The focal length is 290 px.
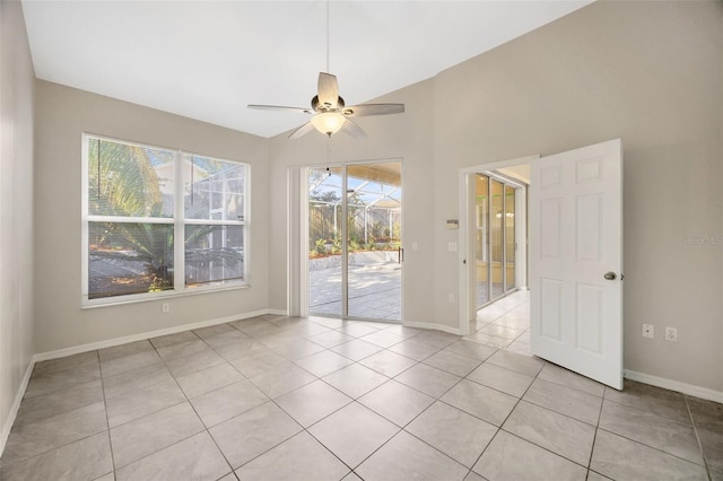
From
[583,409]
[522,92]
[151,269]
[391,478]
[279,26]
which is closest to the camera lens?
[391,478]

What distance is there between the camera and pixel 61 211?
316cm

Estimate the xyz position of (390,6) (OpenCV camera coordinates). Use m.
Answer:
(0.26, -2.13, 2.64)

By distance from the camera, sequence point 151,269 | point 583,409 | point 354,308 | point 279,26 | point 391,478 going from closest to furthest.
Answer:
point 391,478 → point 583,409 → point 279,26 → point 151,269 → point 354,308

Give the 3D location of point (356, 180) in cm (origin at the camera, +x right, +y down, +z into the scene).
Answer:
(-8, -95, 457)

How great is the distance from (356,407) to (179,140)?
13.2 ft

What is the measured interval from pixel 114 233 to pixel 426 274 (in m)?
3.99

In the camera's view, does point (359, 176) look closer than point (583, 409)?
No

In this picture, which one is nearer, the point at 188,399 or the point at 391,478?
the point at 391,478

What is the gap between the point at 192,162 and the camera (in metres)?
4.16

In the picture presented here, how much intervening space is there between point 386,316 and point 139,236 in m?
3.53

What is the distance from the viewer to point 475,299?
411 cm

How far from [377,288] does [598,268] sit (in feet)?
11.2

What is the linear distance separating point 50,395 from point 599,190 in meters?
4.98

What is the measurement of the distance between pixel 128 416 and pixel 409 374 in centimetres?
226

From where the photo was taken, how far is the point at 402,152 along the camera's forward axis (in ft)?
13.6

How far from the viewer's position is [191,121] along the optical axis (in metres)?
4.11

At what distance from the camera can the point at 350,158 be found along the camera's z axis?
441 centimetres

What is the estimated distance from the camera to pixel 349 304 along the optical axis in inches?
186

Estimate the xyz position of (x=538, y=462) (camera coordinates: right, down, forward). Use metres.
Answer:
(1.02, 1.27, 1.67)

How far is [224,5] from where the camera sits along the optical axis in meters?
2.38

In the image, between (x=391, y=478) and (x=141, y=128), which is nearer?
(x=391, y=478)

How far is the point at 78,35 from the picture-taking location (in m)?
2.52
